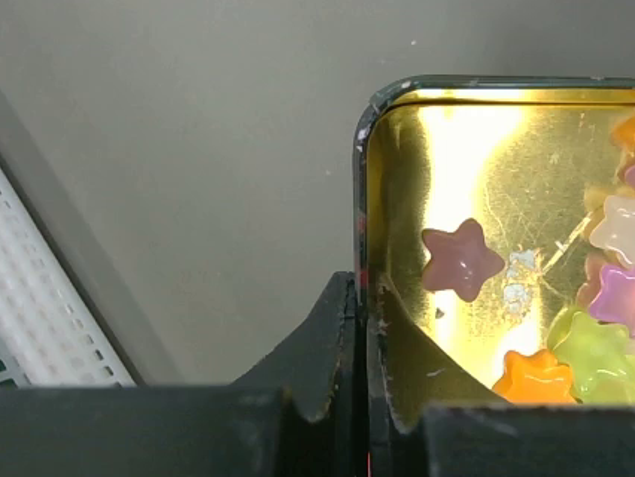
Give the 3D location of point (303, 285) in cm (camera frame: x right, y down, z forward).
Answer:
(-0.6, 2.1, 27.1)

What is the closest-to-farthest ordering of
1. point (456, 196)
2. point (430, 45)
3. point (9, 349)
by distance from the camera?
1. point (456, 196)
2. point (430, 45)
3. point (9, 349)

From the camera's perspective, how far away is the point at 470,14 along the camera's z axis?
20.6 cm

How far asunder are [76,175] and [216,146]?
107 mm

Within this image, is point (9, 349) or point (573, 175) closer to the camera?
point (573, 175)

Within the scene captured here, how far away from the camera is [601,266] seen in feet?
0.47

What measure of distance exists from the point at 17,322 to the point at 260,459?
0.30m

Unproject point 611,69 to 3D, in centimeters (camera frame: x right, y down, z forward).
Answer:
(9.8, -5.6, 18.5)

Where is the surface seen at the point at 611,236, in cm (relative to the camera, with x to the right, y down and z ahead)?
(7.4, 0.0, 14.0)

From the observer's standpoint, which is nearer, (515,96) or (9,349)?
(515,96)

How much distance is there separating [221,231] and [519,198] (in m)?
0.18

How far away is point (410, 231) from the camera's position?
0.14 metres

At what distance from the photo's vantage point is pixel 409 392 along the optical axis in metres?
0.08

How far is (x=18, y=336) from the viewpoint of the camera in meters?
0.29

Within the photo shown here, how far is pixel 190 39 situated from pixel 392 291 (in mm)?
195

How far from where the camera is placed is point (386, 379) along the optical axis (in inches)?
3.24

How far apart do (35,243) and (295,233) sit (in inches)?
6.77

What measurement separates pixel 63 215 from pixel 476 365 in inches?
11.18

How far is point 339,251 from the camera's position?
10.12 inches

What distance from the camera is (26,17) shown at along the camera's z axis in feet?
1.11

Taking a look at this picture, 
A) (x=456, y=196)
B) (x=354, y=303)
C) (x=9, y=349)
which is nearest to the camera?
(x=354, y=303)

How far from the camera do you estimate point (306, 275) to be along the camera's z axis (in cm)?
26.9

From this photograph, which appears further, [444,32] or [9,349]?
[9,349]
